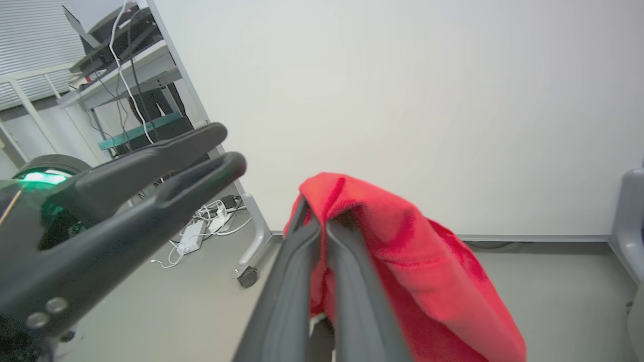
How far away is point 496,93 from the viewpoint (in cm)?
47.5

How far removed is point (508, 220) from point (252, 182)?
0.727 meters

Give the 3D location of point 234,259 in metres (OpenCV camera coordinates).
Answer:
(-0.341, 0.308, 1.009)

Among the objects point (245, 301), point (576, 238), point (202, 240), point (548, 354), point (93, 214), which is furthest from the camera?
point (202, 240)

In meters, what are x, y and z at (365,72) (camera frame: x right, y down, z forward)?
(0.091, -0.232, 0.547)

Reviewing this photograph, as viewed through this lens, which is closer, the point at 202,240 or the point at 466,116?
the point at 466,116

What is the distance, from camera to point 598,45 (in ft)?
1.254

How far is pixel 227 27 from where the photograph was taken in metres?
0.610

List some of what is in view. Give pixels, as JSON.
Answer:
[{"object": "clothing", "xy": [412, 245]}]

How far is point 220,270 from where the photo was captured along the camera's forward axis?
0.977m

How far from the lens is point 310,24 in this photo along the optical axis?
1.764 ft

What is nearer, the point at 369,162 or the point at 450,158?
the point at 450,158

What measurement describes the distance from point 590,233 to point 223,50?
963 millimetres

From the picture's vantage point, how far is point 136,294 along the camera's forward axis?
1.018 meters

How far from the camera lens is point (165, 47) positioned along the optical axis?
2.715 feet

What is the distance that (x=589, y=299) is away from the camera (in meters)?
0.502

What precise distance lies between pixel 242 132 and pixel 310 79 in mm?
278

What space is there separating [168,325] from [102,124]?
4.988 feet
